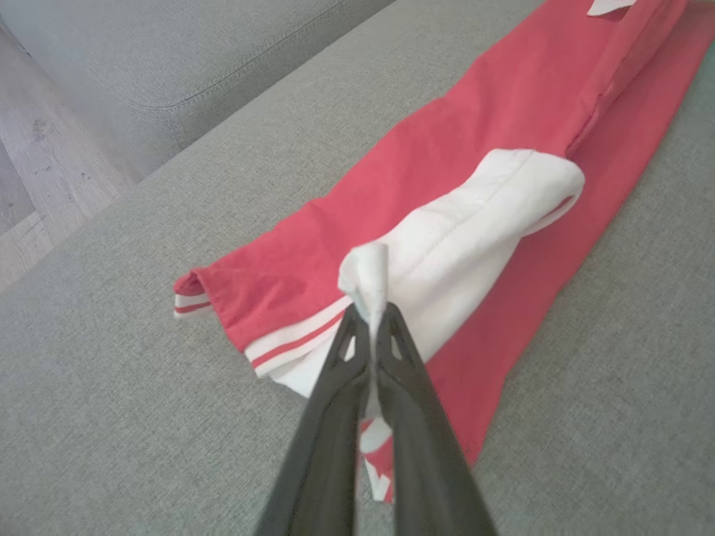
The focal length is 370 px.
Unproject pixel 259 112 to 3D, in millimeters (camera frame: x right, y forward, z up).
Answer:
(-84, 322, 134)

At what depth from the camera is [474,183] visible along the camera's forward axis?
0.14 metres

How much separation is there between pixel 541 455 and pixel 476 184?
4.71 inches

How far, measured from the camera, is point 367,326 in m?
0.10

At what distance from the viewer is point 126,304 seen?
0.23 meters

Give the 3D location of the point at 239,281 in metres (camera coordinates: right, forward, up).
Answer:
(-0.057, 0.179, -0.006)

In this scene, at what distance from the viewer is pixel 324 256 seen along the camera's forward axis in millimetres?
189

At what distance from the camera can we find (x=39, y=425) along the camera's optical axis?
199 mm

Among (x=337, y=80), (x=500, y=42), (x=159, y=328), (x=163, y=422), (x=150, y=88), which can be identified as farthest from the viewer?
(x=150, y=88)

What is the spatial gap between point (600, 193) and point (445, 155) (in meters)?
0.09

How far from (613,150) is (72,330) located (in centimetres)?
35.2

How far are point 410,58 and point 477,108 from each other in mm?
108

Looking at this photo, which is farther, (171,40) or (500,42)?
(171,40)

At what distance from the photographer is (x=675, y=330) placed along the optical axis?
0.17 m

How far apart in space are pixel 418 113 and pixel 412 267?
0.16 m

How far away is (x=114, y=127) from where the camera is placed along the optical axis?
537 millimetres

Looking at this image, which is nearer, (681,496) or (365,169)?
(681,496)

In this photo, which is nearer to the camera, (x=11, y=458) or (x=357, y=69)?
(x=11, y=458)

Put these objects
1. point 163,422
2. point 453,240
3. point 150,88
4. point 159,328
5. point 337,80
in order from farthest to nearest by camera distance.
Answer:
point 150,88 → point 337,80 → point 159,328 → point 163,422 → point 453,240

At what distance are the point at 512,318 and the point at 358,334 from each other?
11.0cm

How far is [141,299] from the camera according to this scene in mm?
230

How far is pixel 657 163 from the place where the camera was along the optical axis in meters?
0.21

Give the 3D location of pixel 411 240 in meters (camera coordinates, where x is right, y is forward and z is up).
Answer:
(0.019, 0.127, 0.010)
